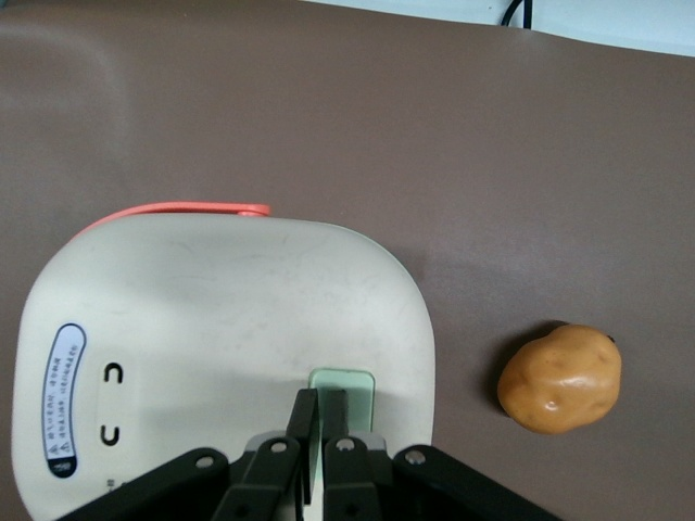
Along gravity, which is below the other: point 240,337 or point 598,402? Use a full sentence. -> The one that's lower is point 598,402.
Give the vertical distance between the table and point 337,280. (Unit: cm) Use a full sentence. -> Measured up from the table, point 337,280 is at 17.6 centimetres.
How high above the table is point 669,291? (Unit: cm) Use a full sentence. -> Relative to the table, the height of point 669,291 is 0.0 centimetres.
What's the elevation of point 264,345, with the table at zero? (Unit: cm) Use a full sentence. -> Point 264,345 is 18.2 centimetres above the table.
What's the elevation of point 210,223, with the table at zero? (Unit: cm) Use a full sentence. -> Relative to the table, the height of point 210,223 is 17.1 centimetres.
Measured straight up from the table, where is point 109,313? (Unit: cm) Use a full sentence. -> Relative to the table, the height of point 109,313 is 18.6 centimetres.
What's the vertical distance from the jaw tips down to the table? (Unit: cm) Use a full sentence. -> To bring its tips level with the table, the hand must descend 20.1 centimetres.
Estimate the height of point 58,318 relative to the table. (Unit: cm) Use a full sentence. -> Point 58,318 is 18.7 centimetres above the table.
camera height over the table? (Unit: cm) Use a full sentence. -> The camera is 35.6 centimetres above the table.
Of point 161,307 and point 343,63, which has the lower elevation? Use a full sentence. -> Of point 161,307 and point 343,63, point 343,63 is lower.
